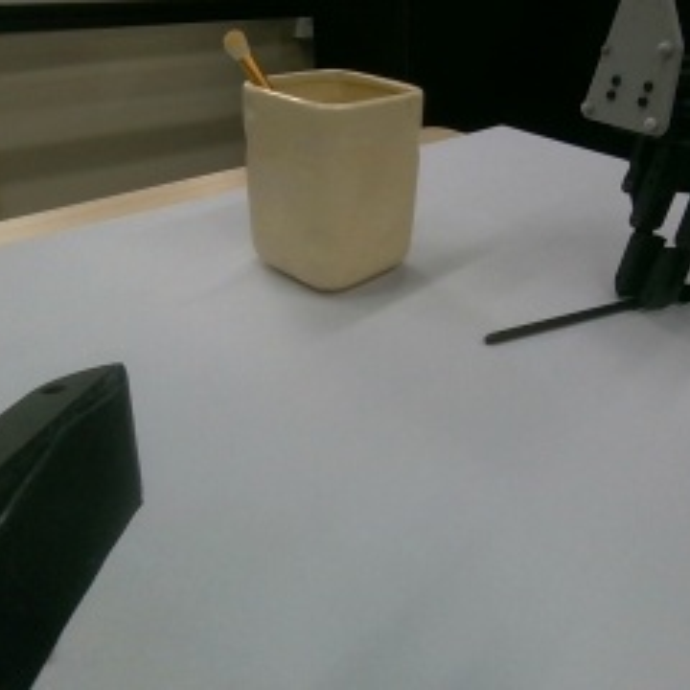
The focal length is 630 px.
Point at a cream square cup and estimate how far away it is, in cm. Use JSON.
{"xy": [334, 122], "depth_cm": 31.4}
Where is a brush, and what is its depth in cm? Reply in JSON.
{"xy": [234, 38], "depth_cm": 33.7}
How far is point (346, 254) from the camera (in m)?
0.359
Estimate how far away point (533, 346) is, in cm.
33.8
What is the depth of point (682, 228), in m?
0.352
